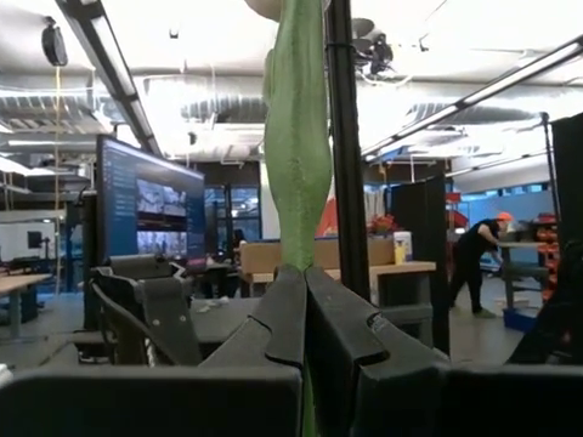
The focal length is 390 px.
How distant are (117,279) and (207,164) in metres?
5.116

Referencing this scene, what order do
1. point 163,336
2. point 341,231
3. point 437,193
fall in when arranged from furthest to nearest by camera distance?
point 437,193
point 341,231
point 163,336

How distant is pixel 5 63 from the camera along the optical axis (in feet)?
12.592

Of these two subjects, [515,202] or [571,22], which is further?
[515,202]

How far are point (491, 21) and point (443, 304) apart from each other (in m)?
2.654

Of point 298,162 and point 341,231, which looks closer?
point 298,162

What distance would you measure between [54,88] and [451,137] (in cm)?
502.8

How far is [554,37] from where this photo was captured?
13.294 ft

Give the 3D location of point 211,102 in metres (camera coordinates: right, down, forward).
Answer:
(-0.833, -1.209, 4.075)

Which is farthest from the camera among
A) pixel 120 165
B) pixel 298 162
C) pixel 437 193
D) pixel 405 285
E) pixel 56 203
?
pixel 56 203

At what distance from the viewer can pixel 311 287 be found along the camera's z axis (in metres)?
0.091

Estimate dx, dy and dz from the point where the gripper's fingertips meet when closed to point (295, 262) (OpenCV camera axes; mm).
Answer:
(-3, -7, 6)

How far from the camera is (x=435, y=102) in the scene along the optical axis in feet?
14.699

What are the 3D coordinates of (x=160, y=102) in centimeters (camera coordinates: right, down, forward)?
(-133.5, -118.4, 395.2)

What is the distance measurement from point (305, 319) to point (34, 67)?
4949 millimetres

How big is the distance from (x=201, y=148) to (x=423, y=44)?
9.426 ft

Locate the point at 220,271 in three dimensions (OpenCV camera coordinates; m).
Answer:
(-0.593, 0.439, 3.241)

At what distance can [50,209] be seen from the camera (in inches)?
202.65

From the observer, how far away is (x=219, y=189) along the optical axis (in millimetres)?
5253

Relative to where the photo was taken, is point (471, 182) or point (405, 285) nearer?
point (405, 285)

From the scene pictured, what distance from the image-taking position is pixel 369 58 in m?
3.841

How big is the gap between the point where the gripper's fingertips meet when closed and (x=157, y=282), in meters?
0.282

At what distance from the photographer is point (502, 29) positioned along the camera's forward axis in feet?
12.685

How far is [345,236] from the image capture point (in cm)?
62.5

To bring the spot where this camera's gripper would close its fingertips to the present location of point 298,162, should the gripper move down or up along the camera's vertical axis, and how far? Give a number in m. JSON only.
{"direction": "up", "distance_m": 0.039}

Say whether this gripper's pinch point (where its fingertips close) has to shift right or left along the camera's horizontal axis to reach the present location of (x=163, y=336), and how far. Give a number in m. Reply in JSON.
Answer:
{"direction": "left", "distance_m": 0.112}

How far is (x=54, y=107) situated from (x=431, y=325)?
14.045 feet
